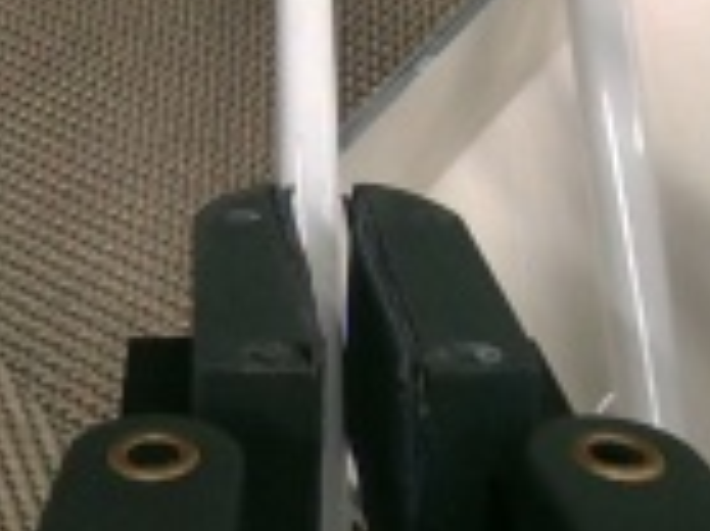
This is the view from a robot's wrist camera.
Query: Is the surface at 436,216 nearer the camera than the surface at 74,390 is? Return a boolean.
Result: True
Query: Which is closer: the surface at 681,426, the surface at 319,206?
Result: The surface at 319,206
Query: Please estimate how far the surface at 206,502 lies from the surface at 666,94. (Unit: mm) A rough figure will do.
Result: 113 millimetres
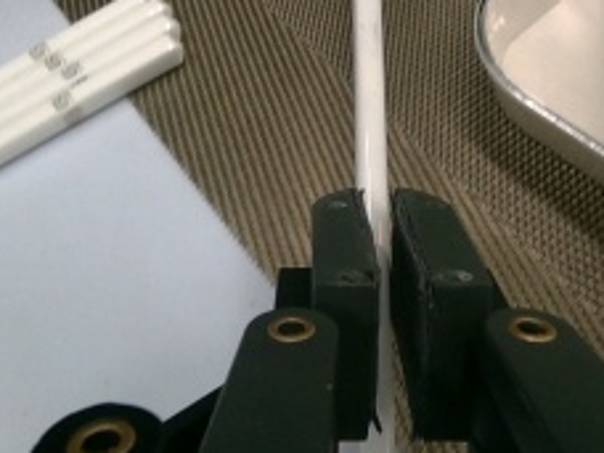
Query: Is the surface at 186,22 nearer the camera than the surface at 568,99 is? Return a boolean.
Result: False
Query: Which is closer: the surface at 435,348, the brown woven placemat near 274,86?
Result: The surface at 435,348
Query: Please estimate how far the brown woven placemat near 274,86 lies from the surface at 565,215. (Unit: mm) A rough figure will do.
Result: 82 millimetres
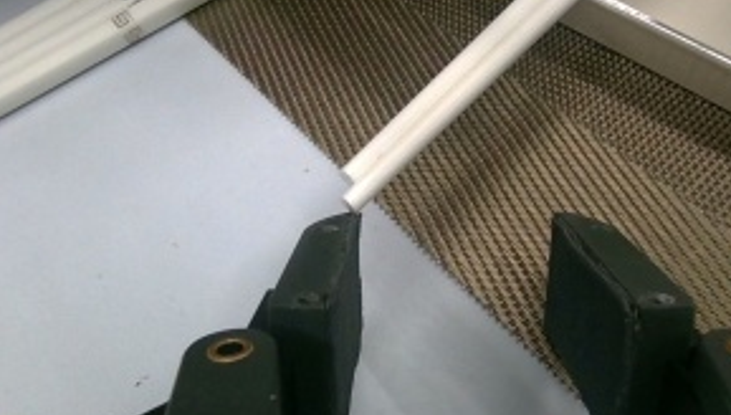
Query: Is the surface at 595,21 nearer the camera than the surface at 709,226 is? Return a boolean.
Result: False
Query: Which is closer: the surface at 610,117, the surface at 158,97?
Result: The surface at 610,117
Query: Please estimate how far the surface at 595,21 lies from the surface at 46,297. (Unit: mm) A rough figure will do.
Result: 144 millimetres
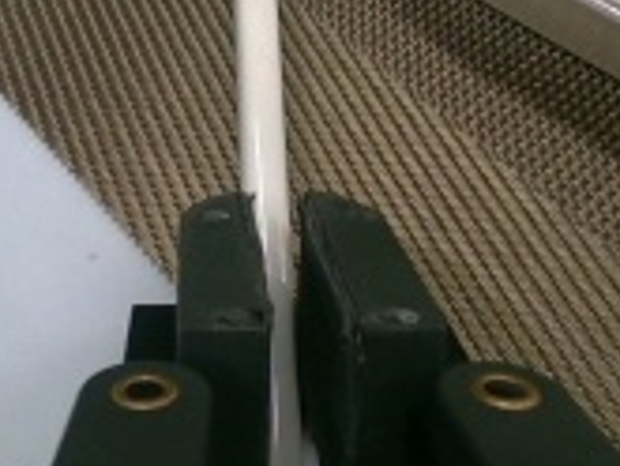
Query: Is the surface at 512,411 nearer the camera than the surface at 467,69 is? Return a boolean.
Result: True
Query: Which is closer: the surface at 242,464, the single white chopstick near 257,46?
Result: The surface at 242,464
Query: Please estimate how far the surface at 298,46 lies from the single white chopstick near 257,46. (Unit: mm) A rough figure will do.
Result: 8 millimetres
